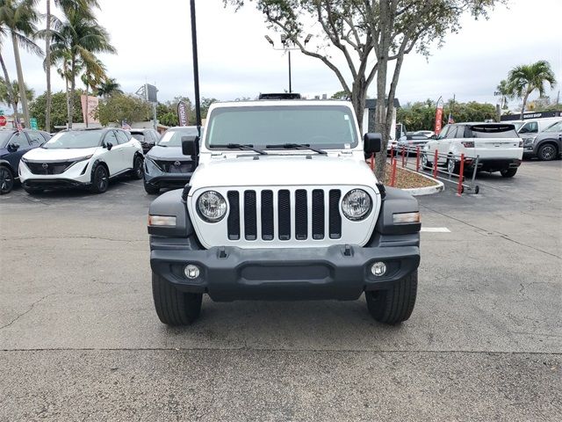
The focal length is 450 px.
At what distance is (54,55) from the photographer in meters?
29.1

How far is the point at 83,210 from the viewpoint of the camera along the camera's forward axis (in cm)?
933

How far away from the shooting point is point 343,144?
4.45m

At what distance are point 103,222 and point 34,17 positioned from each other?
893 inches

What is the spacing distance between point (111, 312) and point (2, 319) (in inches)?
37.1

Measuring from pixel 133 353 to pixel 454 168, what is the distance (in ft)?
41.6

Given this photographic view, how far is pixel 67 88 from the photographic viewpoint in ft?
117

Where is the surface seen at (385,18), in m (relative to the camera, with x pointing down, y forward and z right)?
(-4.76, 11.01, 2.57)

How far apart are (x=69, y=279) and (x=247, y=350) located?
2695 mm

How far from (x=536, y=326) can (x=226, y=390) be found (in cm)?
270

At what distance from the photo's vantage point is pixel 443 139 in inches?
567

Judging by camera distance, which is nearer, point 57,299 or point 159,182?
point 57,299

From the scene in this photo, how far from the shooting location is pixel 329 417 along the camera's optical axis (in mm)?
2637

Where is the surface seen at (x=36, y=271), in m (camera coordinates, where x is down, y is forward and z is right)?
(0.72, 5.35, -2.94)

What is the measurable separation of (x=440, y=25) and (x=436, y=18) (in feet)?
3.03

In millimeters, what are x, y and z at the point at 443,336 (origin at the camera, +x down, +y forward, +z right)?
(1021, 3633, 1322)

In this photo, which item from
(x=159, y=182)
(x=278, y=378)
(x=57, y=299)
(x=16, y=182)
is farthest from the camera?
(x=16, y=182)

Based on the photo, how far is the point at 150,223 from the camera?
3.28m

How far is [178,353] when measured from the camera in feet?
11.1

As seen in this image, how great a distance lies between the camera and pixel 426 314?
4.05m

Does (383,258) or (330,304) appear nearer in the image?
(383,258)

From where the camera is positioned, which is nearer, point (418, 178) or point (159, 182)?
point (159, 182)

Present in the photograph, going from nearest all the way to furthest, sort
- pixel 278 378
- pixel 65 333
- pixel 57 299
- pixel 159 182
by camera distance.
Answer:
pixel 278 378
pixel 65 333
pixel 57 299
pixel 159 182
